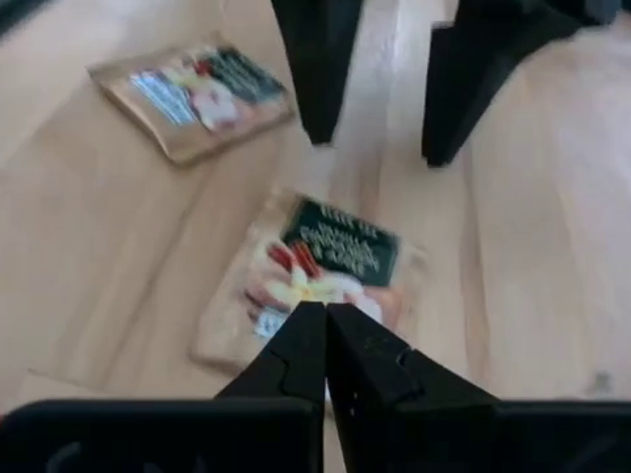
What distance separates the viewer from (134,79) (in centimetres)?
18.9

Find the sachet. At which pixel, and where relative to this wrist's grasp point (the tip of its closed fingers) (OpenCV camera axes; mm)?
[312,273], offset (-4, -6, 44)

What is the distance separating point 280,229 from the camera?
6.36 inches

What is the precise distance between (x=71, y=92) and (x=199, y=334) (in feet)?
0.41

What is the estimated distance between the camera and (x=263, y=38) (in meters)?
0.24

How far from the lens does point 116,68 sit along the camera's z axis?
0.19 metres

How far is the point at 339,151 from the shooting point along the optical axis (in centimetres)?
19.9

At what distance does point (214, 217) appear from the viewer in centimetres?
15.7

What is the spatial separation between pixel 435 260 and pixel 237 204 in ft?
0.27

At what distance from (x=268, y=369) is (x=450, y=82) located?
168 mm

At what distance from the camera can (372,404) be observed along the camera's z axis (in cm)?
6.9

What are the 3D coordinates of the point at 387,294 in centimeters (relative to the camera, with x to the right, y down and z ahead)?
(2.6, 2.1, 15.8)

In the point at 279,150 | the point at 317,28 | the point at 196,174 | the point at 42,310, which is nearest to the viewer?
the point at 42,310

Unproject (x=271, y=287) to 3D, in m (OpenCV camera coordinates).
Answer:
(-0.015, 0.017, 0.146)

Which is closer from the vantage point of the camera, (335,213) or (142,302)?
(142,302)

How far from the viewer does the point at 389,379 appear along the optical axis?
2.61 inches

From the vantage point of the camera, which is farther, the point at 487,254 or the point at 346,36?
the point at 487,254

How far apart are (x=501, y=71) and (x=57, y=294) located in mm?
185
